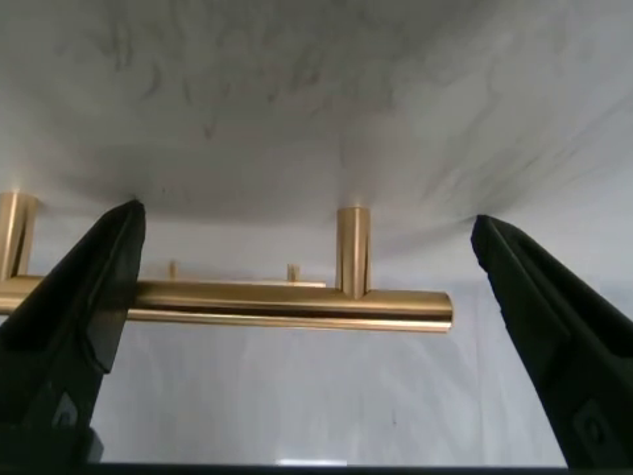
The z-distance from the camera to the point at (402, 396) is 20.7 in.
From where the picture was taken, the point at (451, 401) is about 20.9 in away.
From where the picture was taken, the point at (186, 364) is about 19.7 in away.
